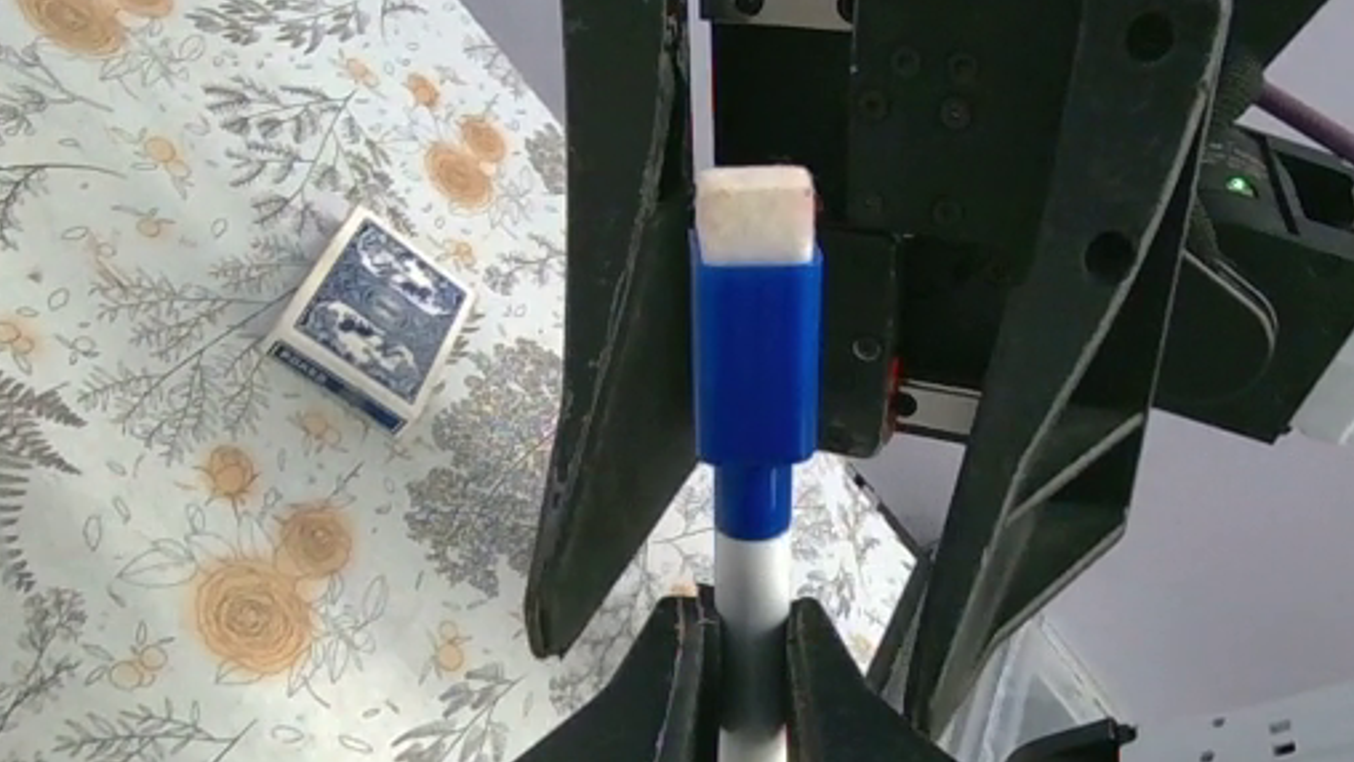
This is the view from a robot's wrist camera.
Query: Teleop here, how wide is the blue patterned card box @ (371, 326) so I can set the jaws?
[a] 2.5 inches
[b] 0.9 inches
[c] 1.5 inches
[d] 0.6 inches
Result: a
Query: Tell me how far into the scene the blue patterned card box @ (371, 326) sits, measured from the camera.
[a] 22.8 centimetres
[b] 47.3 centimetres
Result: b
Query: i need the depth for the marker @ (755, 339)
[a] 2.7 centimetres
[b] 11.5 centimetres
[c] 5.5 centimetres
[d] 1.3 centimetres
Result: b
